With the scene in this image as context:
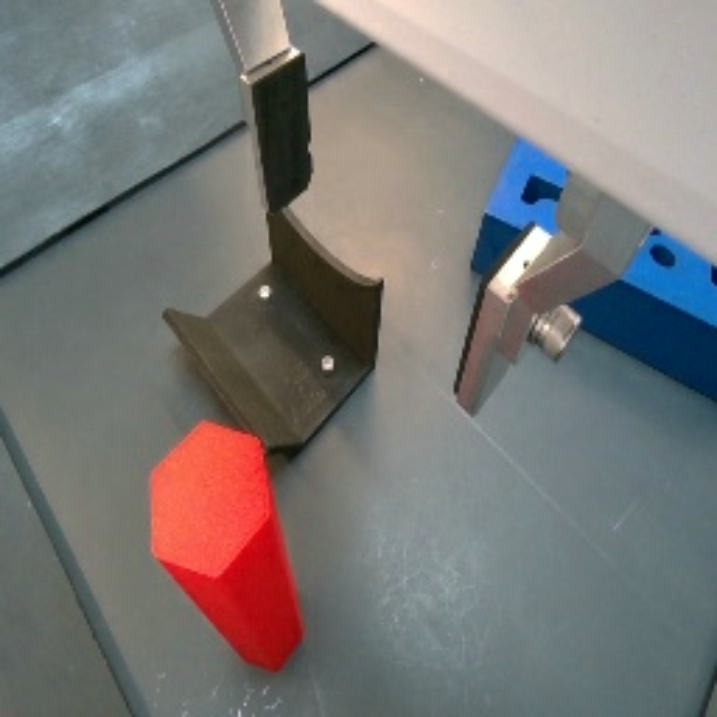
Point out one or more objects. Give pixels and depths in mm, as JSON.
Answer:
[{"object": "board", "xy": [625, 295], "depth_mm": 327}, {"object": "fixture", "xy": [275, 343], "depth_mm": 343}]

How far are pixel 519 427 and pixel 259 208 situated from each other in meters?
0.278

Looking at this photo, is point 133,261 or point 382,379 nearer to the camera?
point 382,379

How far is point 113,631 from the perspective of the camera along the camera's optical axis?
257 mm

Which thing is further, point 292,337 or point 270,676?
point 292,337

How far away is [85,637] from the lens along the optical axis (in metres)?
0.242

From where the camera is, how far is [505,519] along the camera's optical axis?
29.1cm

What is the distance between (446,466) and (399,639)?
0.093 m

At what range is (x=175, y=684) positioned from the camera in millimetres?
245

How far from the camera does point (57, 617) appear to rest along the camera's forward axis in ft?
0.789

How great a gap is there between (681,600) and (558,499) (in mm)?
81

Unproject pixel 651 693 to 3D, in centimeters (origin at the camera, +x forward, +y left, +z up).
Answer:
(24.8, -17.2, -14.4)

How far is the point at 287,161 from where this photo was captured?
5.67 inches

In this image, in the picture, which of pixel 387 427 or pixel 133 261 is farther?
pixel 133 261

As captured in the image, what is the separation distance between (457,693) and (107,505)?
238 mm

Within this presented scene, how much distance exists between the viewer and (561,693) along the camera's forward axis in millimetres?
247

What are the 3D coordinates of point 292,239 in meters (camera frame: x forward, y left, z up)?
(0.336, 0.044, 0.069)

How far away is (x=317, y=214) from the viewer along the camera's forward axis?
421mm
